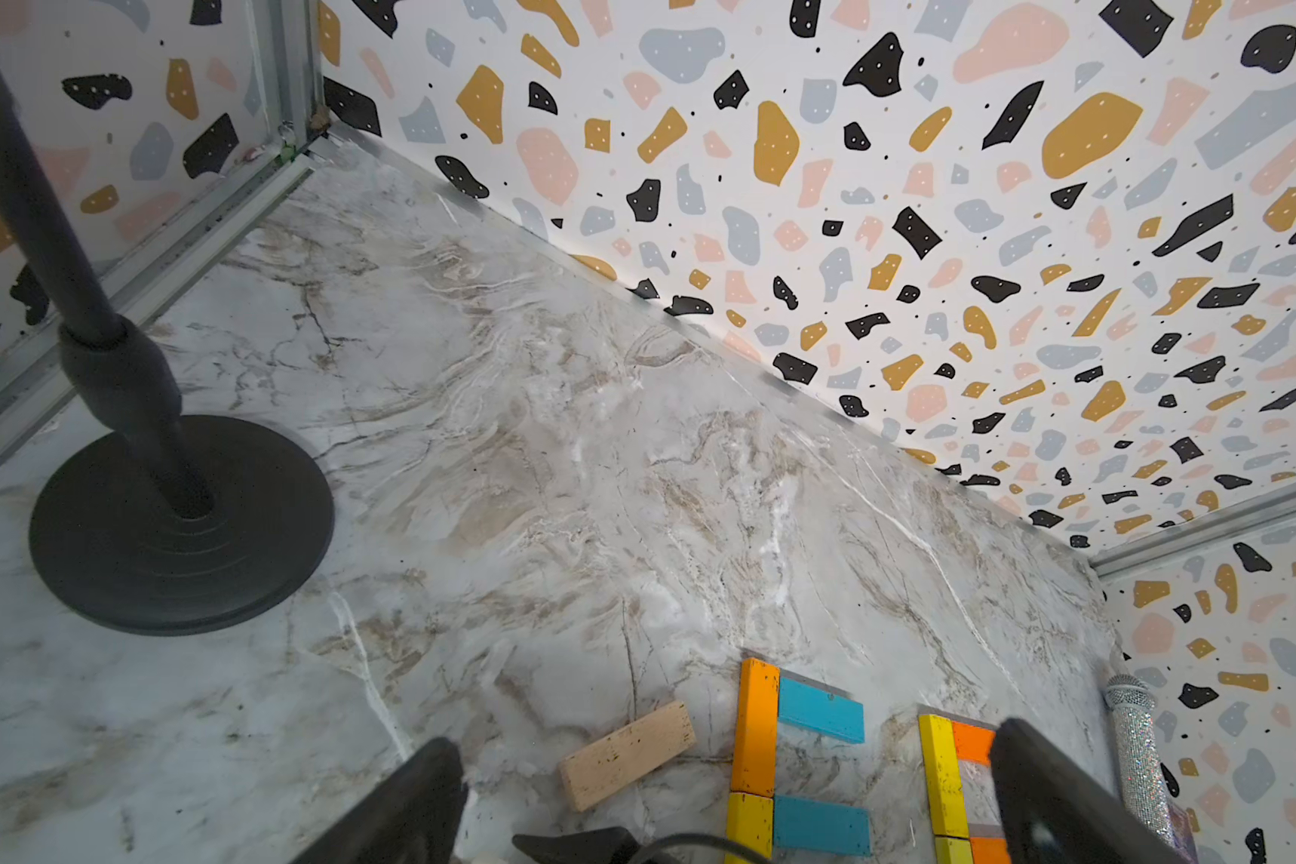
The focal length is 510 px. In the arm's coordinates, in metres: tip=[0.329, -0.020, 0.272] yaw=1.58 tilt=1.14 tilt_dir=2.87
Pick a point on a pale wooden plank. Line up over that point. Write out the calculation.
Pale wooden plank: at (627, 751)
Going straight down, the gripper lands at: (465, 814)
Error right in the image ≈ 0.087 m
Error up in the image ≈ 0.033 m
Image right, in the arm's axes = (cos(yaw), sin(yaw)) = (cos(1.58), sin(1.58)) = (-0.009, 1.000)
Image up, in the arm's axes = (-sin(yaw), cos(yaw)) = (-1.000, -0.009)
Move = error right * image right + error up * image up = 0.087 * (-0.009, 1.000) + 0.033 * (-1.000, -0.009) = (-0.034, 0.087) m
New position = tip + move = (0.329, -0.020) + (-0.034, 0.087) = (0.295, 0.067) m
Length of the move = sqrt((-0.034)^2 + 0.087^2) = 0.093 m
Lined up already (within 0.02 m)? 0.093 >= 0.02, so no
